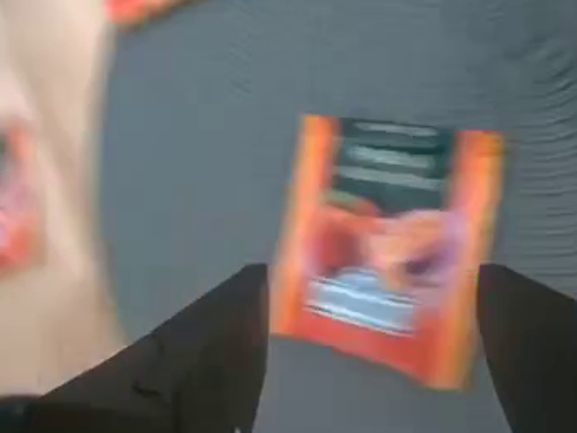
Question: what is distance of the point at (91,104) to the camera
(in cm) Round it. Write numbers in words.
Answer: twenty-six centimetres

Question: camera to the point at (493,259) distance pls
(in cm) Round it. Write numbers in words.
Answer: sixteen centimetres

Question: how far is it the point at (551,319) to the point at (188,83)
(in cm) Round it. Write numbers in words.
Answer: eighteen centimetres

